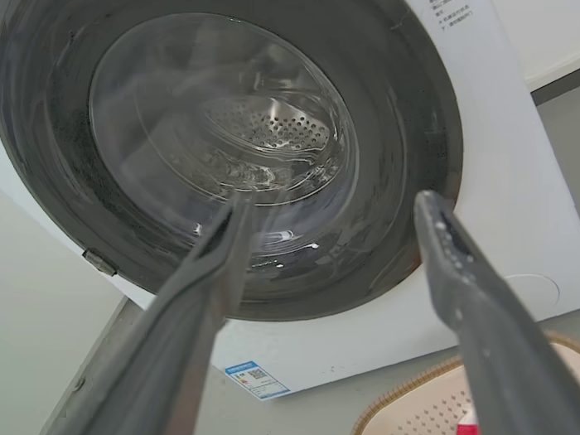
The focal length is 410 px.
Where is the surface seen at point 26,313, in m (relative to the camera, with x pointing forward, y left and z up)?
(1.376, 0.823, -0.297)

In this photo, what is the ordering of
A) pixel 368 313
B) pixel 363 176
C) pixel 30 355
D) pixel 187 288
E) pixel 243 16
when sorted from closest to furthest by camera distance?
pixel 187 288 → pixel 243 16 → pixel 363 176 → pixel 368 313 → pixel 30 355

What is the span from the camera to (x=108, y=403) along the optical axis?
0.070 m

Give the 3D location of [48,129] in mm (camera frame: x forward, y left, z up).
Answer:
(469, 267, 98)

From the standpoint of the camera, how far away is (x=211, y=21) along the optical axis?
1.278 feet

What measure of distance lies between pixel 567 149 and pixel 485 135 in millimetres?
547

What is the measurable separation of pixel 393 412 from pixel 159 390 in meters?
0.533

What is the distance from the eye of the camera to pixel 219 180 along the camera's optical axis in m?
0.570

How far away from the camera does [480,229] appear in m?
0.492

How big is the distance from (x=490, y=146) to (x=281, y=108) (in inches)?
9.49

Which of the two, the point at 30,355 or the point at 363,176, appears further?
the point at 30,355

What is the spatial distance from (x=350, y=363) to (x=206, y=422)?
15.79 inches

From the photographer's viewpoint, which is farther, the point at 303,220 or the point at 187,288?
the point at 303,220

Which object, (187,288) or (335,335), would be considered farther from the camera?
(335,335)

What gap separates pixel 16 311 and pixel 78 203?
105.1 centimetres

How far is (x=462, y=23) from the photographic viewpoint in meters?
0.350

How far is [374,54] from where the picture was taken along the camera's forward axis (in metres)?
0.339

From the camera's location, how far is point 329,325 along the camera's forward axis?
2.157ft

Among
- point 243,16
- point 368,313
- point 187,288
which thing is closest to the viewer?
point 187,288

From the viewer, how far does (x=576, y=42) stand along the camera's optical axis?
0.859 m

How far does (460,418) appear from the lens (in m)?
0.538

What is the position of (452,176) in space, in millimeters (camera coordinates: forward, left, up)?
(389, -159, 40)

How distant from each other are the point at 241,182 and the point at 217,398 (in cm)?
63.3
